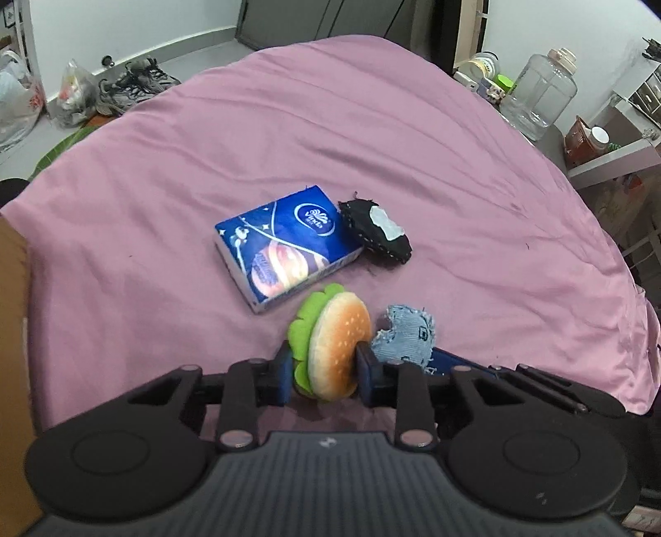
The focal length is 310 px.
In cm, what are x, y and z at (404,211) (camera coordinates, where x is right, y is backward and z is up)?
(6.0, -22.8, 4.9)

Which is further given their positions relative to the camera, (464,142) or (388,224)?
(464,142)

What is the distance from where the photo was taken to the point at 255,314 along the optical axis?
165 millimetres

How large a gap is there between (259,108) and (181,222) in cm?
12.5

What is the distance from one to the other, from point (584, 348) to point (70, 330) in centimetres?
43.3

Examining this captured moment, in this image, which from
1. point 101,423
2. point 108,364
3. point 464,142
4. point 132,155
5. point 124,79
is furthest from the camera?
point 124,79

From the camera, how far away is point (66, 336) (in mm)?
128

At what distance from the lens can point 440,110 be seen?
0.314 m

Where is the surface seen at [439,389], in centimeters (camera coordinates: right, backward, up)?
(3.7, -9.1, -3.7)

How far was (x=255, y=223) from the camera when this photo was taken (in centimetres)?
16.5

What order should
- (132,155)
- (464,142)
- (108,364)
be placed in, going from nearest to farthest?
(108,364) < (132,155) < (464,142)

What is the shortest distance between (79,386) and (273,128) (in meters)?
0.227

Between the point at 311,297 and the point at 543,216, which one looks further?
the point at 543,216

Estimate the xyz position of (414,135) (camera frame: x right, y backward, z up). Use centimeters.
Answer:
(8.8, -27.3, 13.8)

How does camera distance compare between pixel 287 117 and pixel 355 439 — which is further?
pixel 287 117

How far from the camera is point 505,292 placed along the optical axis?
0.224 metres

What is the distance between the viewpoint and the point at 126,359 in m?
0.136

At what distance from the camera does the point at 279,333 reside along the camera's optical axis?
16.4cm

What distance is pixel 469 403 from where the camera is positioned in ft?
0.233

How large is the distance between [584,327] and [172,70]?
1408mm

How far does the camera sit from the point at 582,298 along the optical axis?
264 millimetres

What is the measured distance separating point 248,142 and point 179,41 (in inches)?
48.41

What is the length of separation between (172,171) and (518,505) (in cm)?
23.6
